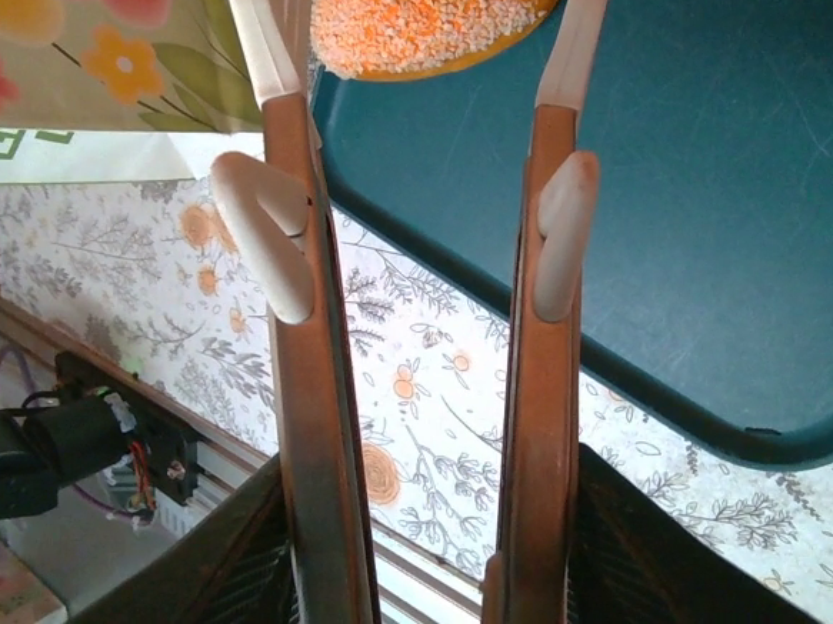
How far ahead along the tool axis is the seeded roll at (433, 3) from the TCP, in cm? A rough figure will do. Return JSON.
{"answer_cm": 14}
up or down, gripper frame, gripper line to the seeded roll at (433, 3), how far
Answer in cm. A rough figure will do. Return JSON. Use signs: + is up.
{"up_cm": 7}
